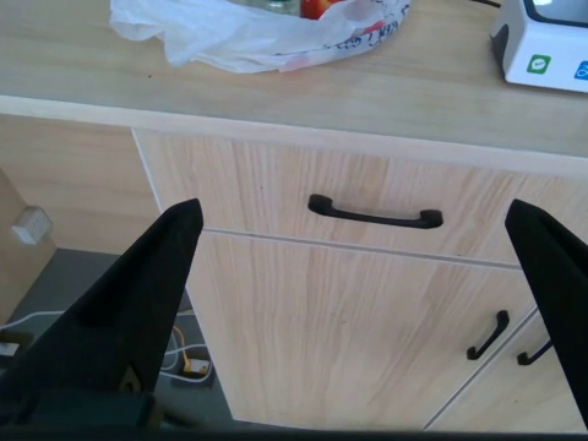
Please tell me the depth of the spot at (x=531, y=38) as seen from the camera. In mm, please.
346
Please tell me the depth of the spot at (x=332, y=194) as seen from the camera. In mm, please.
365
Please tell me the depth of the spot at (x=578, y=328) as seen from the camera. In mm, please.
87
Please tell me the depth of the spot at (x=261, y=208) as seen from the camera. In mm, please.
395
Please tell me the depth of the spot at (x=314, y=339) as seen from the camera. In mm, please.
590
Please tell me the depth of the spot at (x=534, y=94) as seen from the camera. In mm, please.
361
